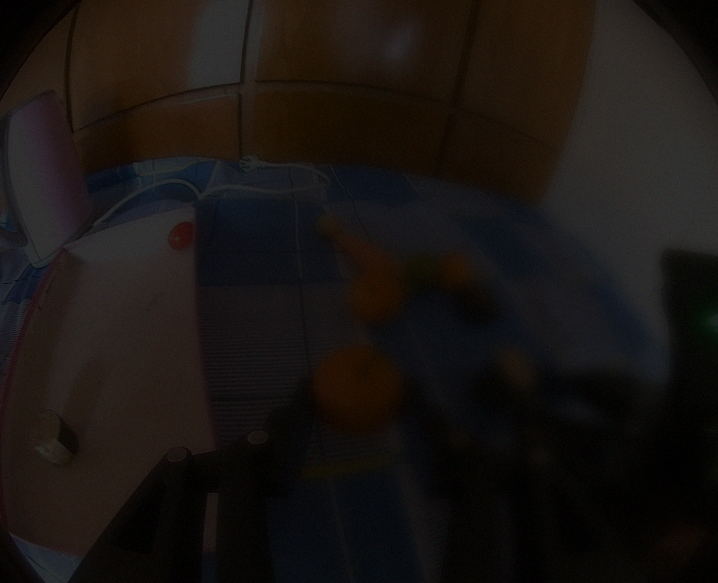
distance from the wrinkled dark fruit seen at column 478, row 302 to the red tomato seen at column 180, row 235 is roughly 28 cm
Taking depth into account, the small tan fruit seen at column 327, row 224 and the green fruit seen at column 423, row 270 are 11 cm apart.
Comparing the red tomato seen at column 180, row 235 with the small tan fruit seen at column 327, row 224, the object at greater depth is the small tan fruit.
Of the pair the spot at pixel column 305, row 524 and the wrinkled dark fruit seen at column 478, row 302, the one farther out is the wrinkled dark fruit seen at column 478, row 302.
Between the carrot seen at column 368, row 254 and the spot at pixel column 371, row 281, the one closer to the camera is the spot at pixel column 371, row 281.
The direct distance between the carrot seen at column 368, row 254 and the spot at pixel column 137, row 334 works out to 20 cm.
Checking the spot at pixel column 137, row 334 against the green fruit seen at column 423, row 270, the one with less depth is the spot at pixel column 137, row 334.
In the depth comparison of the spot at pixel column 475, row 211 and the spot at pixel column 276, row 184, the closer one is the spot at pixel column 276, row 184.
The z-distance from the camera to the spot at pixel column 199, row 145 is 36 cm.
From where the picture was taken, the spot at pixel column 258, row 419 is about 14 cm away.
